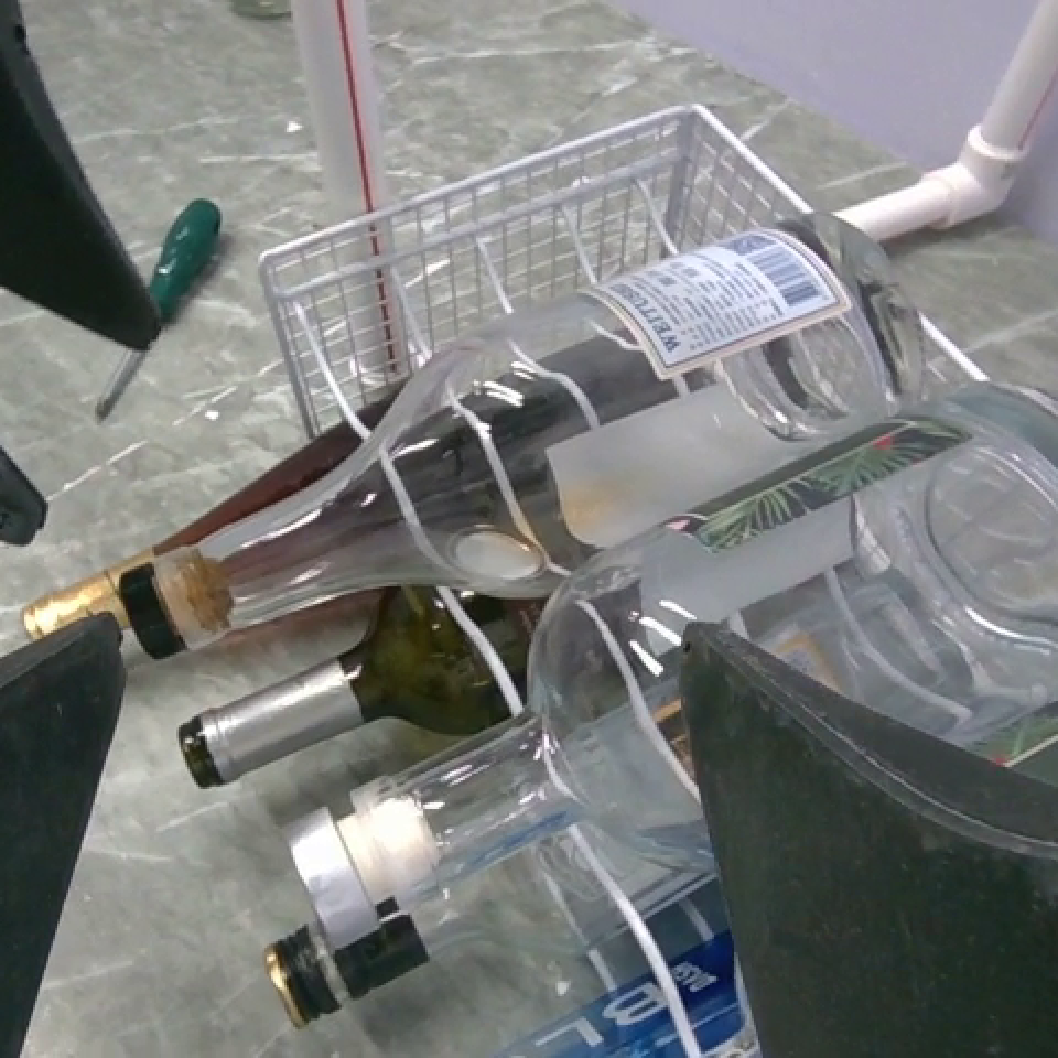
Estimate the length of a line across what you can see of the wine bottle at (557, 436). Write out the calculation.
Real span ~ 25.5 cm
Edge pixels: (148, 653), (887, 263)
Span in pixels = sqrt((887 - 148)**2 + (653 - 263)**2) = 836 px
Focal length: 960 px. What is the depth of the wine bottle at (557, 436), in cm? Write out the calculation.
Distance = focal length * real span / span in pixels = 960 * 25.5 / 836 = 29.3 cm
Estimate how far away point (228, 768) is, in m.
0.362
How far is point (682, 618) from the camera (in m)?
0.244
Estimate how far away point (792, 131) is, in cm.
62.9
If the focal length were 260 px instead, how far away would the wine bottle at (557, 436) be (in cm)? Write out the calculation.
Distance = focal length * real span / span in pixels = 260 * 25.5 / 836 = 7.9 cm
